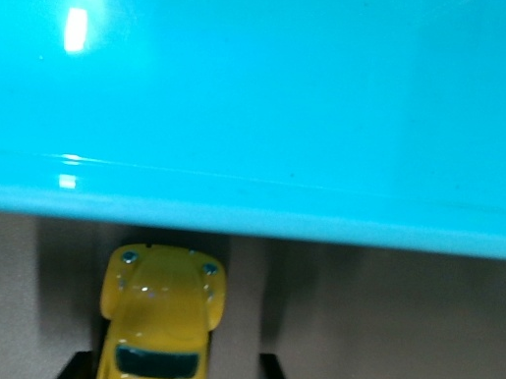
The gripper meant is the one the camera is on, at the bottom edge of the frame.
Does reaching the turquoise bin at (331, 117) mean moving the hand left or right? Right.
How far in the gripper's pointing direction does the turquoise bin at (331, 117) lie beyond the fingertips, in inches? Roughly 0.3 in.
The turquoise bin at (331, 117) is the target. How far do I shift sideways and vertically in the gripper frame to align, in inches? Right 2.5 in, then up 4.2 in.
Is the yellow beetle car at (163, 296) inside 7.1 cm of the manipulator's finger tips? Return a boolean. True
